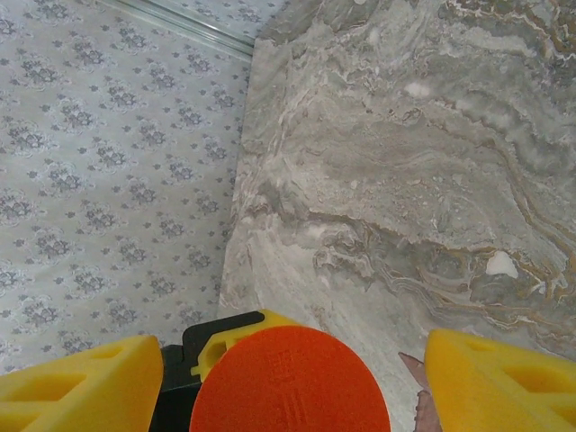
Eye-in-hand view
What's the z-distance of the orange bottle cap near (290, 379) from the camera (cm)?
9.0 centimetres or so.
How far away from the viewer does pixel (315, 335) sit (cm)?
Approximately 9.7 centimetres.
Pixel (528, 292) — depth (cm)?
Looks like 22.5 centimetres.
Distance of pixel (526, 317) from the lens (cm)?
Roughly 22.5 centimetres.
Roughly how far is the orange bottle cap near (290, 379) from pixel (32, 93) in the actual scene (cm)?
Around 70.5 centimetres, point to point.
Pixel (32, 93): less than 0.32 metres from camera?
No
